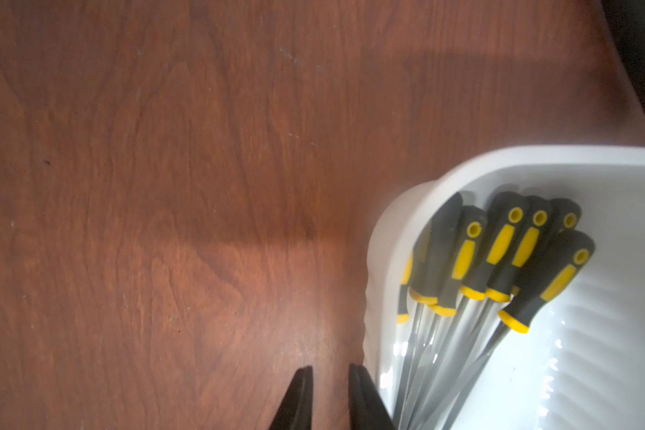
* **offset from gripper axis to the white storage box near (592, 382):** Right by 17 centimeters, down by 8 centimeters
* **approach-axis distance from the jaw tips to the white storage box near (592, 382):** 4 centimeters
